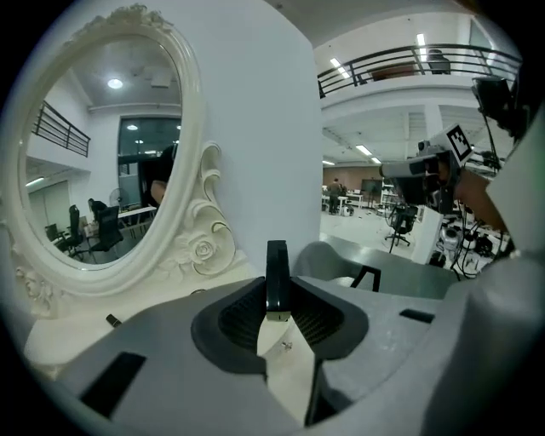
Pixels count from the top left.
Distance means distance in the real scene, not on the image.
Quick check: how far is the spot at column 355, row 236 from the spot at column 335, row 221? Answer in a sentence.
I'd say 1.20 metres.
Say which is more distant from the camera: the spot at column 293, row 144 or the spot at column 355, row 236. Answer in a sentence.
It's the spot at column 355, row 236.
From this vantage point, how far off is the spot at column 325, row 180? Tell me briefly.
About 5.17 metres.
